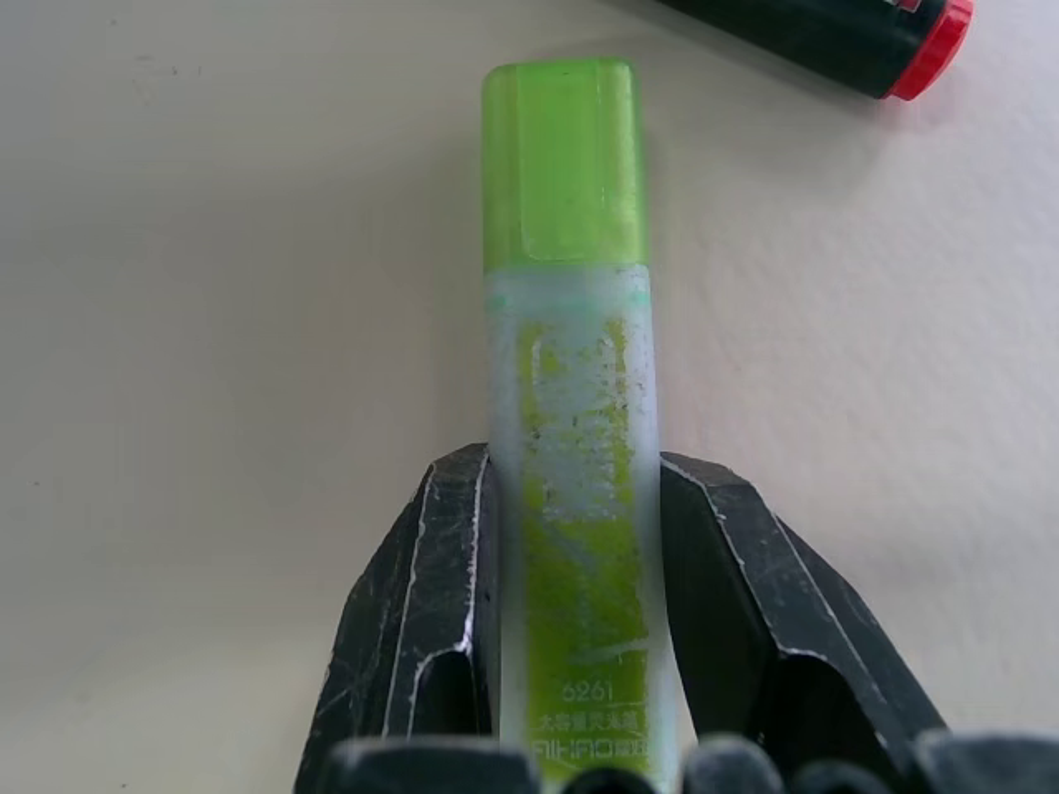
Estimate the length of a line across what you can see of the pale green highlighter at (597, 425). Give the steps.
Physical size ≈ 2.2 cm
Opposite edges: (493, 429), (656, 423)
Size in pixels = √((656 − 493)² + (429 − 423)²) = 163 px
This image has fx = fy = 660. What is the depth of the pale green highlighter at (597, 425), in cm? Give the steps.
Depth = focal length × physical size / size in pixels = 660 × 2.2 / 163 = 8.9 cm
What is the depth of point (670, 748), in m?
0.087
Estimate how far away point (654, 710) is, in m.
0.086
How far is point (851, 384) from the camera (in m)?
0.105
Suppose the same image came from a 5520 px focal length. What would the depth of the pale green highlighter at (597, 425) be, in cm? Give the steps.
Depth = focal length × physical size / size in pixels = 5520 × 2.2 / 163 = 74.5 cm
